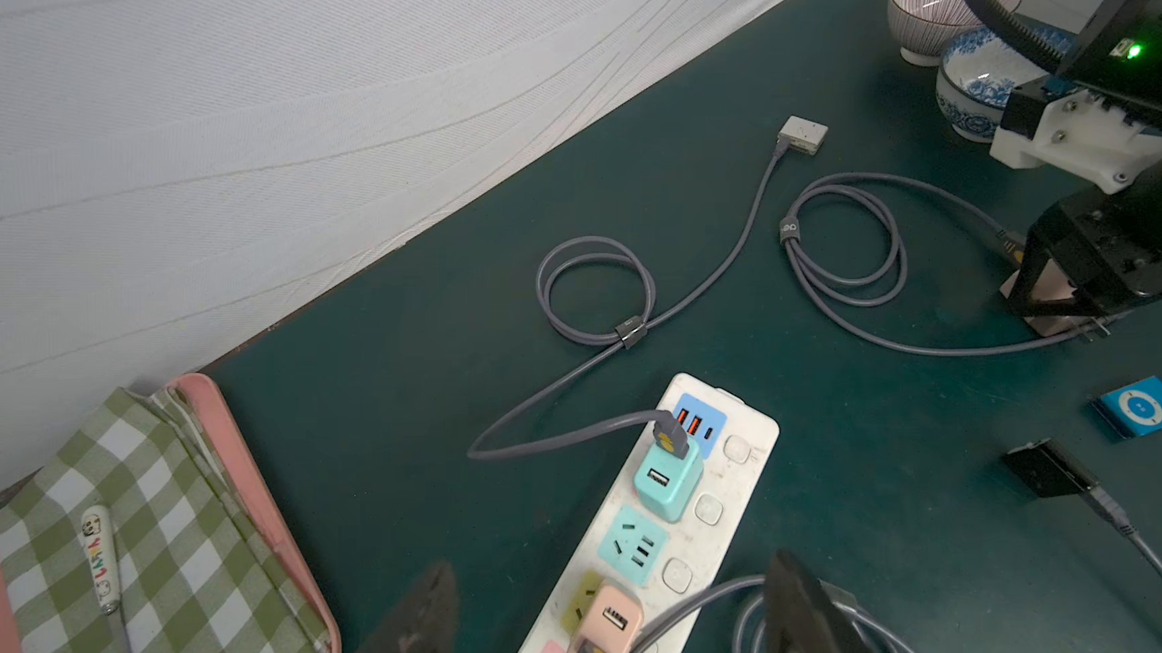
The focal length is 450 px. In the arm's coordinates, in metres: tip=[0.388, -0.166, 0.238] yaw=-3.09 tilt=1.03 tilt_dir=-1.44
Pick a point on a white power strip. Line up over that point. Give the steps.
White power strip: at (688, 559)
Going straight down, the gripper lands at: (637, 615)
Offset right in the image ≈ 0.031 m
Offset up in the image ≈ 0.027 m
Image right, in the arm's axes = (cos(yaw), sin(yaw)) = (cos(-3.09), sin(-3.09)) = (-0.999, -0.052)
Image up, in the arm's axes = (-sin(yaw), cos(yaw)) = (0.052, -0.999)
Move = offset right * image right + offset up * image up = 0.031 * (-0.999, -0.052) + 0.027 * (0.052, -0.999) = (-0.030, -0.029) m
Goal = tip + move = (0.388, -0.166) + (-0.030, -0.029) = (0.358, -0.195) m
Length of the move = sqrt((-0.030)^2 + (-0.029)^2) = 0.042 m
Already lined up (within 0.02 m)? 0.042 >= 0.02, so no
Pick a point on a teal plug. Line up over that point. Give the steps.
Teal plug: at (666, 480)
Going straight down, the gripper lands at: (637, 615)
Offset right in the image ≈ 0.021 m
Offset up in the image ≈ 0.060 m
Image right, in the arm's axes = (cos(yaw), sin(yaw)) = (cos(-3.09), sin(-3.09)) = (-0.999, -0.052)
Image up, in the arm's axes = (-sin(yaw), cos(yaw)) = (0.052, -0.999)
Move = offset right * image right + offset up * image up = 0.021 * (-0.999, -0.052) + 0.060 * (0.052, -0.999) = (-0.018, -0.061) m
Goal = tip + move = (0.388, -0.166) + (-0.018, -0.061) = (0.370, -0.227) m
Length of the move = sqrt((-0.018)^2 + (-0.061)^2) = 0.064 m
Already lined up (within 0.02 m)? 0.064 >= 0.02, so no
